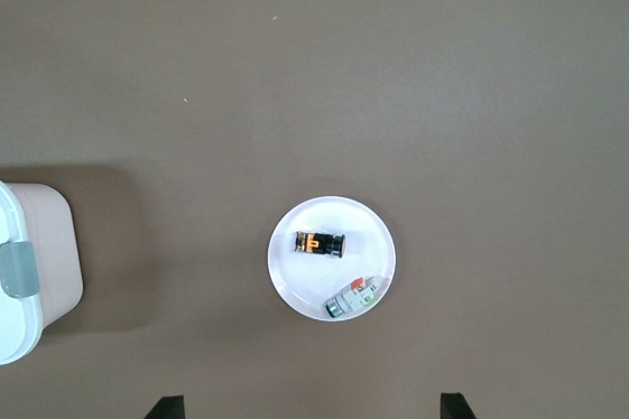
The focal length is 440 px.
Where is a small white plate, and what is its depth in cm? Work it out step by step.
Location: (307, 279)
Edge pixels: (268, 258), (395, 258)
Size in the image = 395 − 268 = 127 px
Physical size ≈ 18.4 cm
Depth = focal length × physical size / size in the image = 440 × 18.4 / 127 = 63.7 cm
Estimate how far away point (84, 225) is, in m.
0.647
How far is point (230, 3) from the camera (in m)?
0.585
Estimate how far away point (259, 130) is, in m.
0.615
